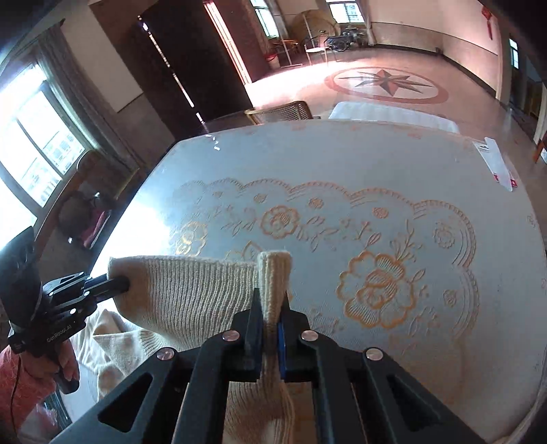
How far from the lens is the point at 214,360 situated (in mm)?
65

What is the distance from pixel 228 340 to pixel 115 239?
61.4cm

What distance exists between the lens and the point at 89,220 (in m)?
1.804

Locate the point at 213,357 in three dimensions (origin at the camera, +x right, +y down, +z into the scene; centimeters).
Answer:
(-2.0, 4.3, 6.6)

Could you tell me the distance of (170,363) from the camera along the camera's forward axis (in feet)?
0.204

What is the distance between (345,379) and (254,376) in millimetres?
34

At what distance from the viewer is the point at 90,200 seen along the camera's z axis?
5.780 feet

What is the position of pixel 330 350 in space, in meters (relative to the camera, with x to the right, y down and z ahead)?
(0.023, 0.043, 0.071)

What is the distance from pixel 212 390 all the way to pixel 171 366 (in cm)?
2.1

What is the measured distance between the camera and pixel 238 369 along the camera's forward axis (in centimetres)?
6.8

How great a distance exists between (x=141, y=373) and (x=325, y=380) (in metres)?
0.064

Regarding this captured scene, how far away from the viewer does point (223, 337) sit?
7.9cm

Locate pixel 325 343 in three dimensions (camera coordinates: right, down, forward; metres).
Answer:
(0.022, 0.042, 0.076)

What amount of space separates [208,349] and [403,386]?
0.241ft

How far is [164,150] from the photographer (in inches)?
99.44

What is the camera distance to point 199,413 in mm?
42

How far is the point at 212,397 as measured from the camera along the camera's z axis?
0.049 m
